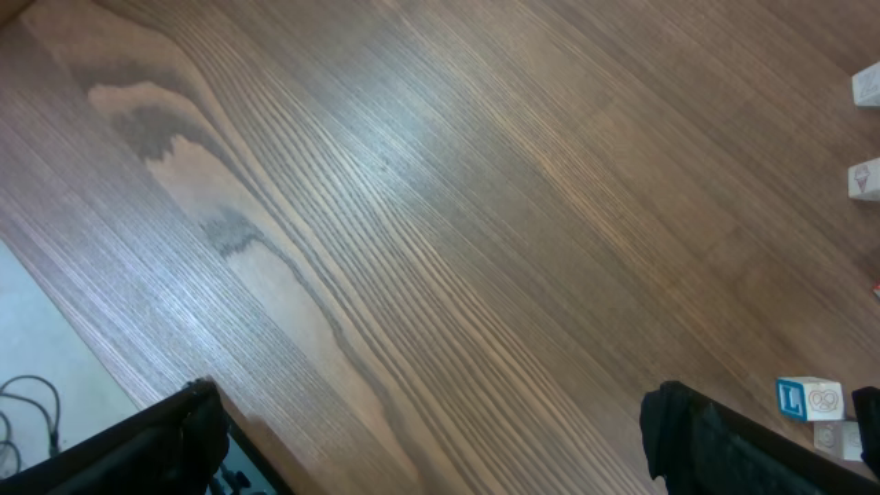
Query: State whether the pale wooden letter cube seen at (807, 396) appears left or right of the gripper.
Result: Right
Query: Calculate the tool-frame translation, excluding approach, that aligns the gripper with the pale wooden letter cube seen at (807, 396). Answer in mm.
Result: Right by 299 millimeters; down by 194 millimeters
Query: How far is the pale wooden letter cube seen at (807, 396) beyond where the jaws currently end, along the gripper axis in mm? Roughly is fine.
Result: ~200 millimeters
